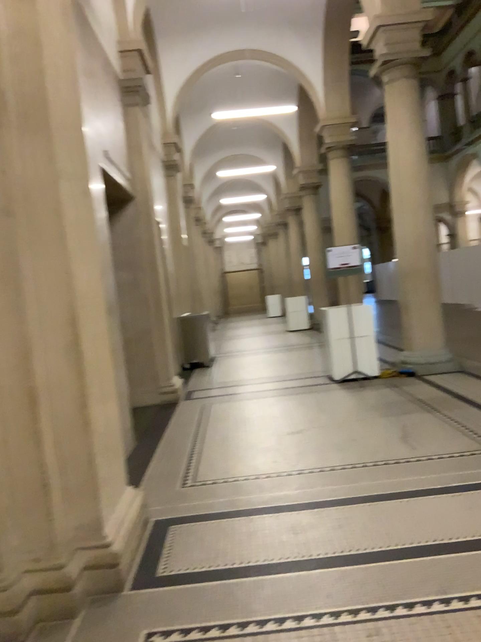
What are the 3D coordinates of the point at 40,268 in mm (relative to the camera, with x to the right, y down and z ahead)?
(-975, -246, 2602)

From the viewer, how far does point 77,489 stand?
2.71 meters

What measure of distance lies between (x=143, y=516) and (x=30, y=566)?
3.52 ft

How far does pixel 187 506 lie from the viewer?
3.52 meters

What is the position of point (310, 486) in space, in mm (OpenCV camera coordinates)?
(470, 1137, 3652)

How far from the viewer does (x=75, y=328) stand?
8.77 feet

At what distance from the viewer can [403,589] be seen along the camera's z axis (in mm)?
2371

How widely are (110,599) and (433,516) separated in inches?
69.8

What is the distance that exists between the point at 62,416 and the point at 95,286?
0.74 metres

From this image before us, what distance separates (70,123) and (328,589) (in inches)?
105

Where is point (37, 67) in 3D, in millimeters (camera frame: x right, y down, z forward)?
(-1008, -1242, 2656)

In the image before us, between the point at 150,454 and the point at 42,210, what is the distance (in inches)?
108

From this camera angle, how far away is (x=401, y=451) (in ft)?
13.6

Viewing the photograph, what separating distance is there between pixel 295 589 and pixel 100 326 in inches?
66.8

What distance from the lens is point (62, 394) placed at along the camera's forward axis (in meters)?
2.64

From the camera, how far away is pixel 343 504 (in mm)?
3312

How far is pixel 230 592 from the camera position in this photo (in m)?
2.49

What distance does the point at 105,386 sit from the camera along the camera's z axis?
3043 millimetres
